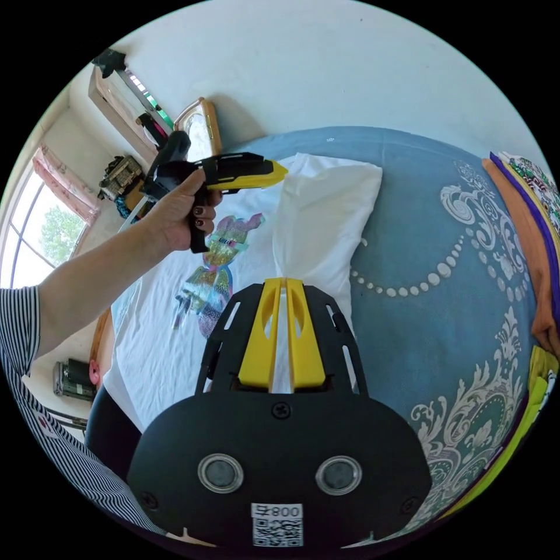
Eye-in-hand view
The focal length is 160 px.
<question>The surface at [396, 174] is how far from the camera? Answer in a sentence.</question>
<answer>The z-distance from the camera to the surface at [396, 174] is 24.0 cm.</answer>
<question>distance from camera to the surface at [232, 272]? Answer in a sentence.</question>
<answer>The surface at [232, 272] lies at roughly 28.1 cm from the camera.</answer>
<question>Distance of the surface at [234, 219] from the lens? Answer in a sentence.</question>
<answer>From where the picture was taken, the surface at [234, 219] is about 35.5 cm away.</answer>
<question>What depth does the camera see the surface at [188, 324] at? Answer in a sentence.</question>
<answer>The estimated depth of the surface at [188, 324] from the camera is 27.2 cm.</answer>
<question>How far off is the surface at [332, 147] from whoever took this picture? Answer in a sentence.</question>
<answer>The range from the camera to the surface at [332, 147] is 35.0 cm.</answer>
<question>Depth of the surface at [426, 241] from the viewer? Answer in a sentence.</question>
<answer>The distance from the camera to the surface at [426, 241] is 17.7 cm.</answer>
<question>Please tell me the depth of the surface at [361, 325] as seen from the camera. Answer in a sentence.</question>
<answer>From the viewpoint of this photo, the surface at [361, 325] is 17.3 cm away.</answer>
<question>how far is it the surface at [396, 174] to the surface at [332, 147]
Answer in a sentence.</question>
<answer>The vector from the surface at [396, 174] to the surface at [332, 147] has a length of 21.5 cm.</answer>
